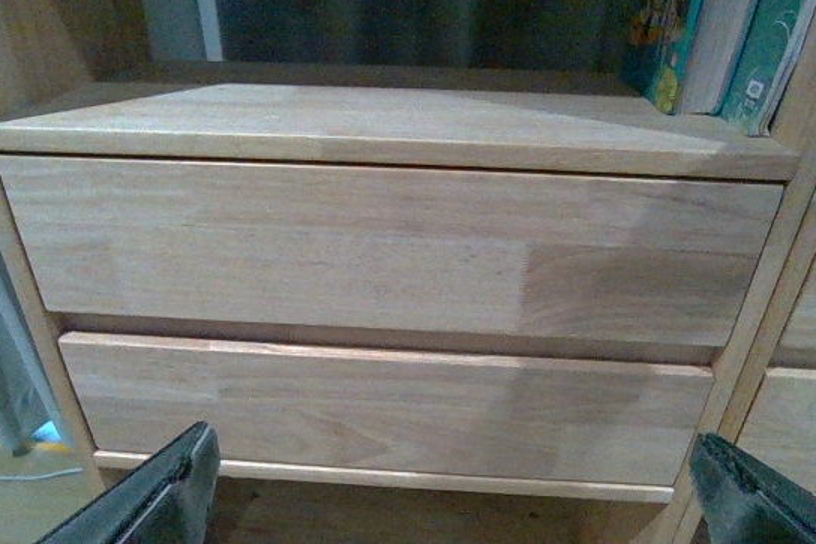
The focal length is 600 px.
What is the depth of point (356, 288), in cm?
45.4
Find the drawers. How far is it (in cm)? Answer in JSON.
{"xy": [371, 249], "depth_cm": 43.5}
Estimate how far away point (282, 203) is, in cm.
42.1
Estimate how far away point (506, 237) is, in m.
0.421
